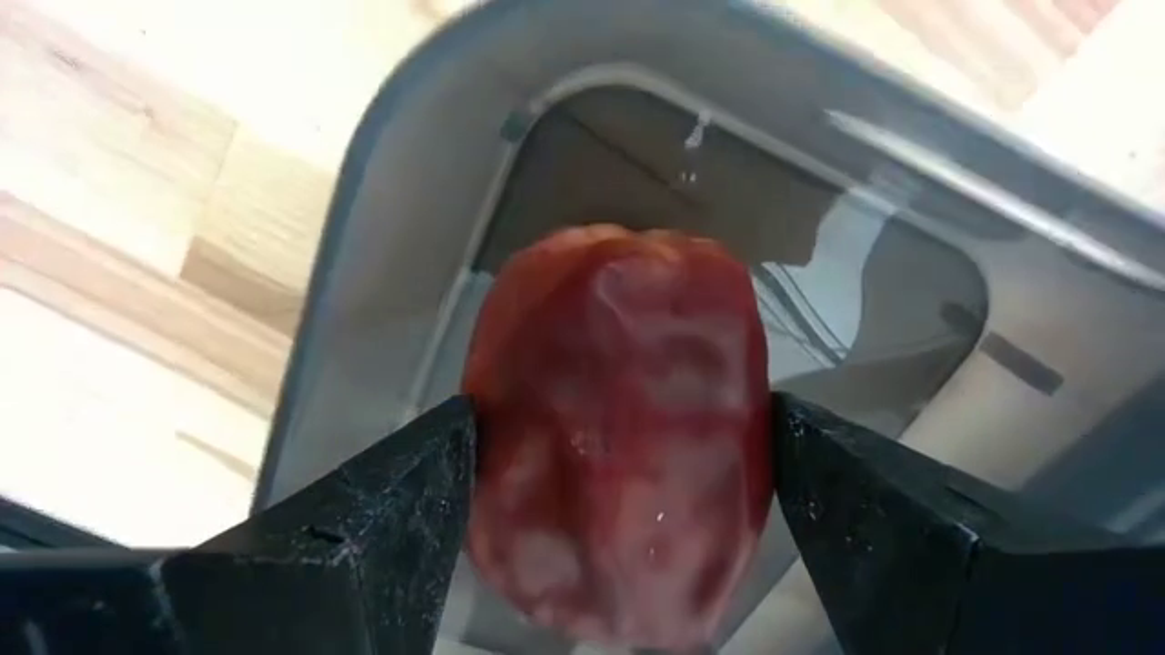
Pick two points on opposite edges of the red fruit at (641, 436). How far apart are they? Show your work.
Physical size ≈ 4.9 cm
Opposite edges: (479, 440), (768, 433)
Apparent size = √((768 − 479)² + (440 − 433)²) = 289 px
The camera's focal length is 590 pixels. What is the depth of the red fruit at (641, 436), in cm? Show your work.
Distance from the camera = focal length × physical size / apparent size = 590 × 4.9 / 289 = 10.0 cm
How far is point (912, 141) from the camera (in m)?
0.120
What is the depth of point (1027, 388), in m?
0.144
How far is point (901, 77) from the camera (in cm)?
11.5
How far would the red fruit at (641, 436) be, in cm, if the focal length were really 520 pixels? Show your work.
Distance from the camera = focal length × physical size / apparent size = 520 × 4.9 / 289 = 8.8 cm
